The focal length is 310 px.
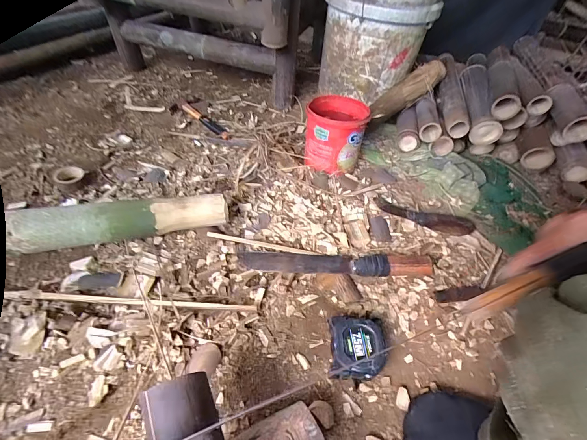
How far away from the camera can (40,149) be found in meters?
0.728

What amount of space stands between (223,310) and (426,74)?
2.739 feet

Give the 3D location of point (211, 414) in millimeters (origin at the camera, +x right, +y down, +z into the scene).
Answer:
(-82, 195, 308)

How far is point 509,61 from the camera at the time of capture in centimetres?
84.0

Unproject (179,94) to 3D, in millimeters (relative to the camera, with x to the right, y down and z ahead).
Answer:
(-366, -403, 985)

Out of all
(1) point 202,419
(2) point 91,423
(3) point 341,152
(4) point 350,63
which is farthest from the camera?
(4) point 350,63

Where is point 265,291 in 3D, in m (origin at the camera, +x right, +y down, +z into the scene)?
(-0.048, 0.124, 0.533)

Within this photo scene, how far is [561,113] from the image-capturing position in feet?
2.438

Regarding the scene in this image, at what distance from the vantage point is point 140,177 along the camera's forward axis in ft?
2.285

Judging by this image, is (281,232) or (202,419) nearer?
(202,419)

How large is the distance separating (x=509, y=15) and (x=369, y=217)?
1.148m

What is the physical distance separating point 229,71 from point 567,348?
1.169 meters

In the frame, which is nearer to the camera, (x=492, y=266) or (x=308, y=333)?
(x=308, y=333)

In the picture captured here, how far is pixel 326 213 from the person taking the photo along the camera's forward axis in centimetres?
65.4

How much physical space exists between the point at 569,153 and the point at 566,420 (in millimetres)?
885

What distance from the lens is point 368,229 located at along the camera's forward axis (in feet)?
2.063

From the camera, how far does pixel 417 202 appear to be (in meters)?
0.731

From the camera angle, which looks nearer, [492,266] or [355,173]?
[492,266]

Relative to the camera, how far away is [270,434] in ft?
1.143

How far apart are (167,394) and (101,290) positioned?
0.879 ft

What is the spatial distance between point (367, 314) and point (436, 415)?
16.3 cm

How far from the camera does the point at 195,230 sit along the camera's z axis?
0.583m

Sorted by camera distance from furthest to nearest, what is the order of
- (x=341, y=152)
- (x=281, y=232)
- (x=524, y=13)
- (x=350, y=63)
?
1. (x=524, y=13)
2. (x=350, y=63)
3. (x=341, y=152)
4. (x=281, y=232)
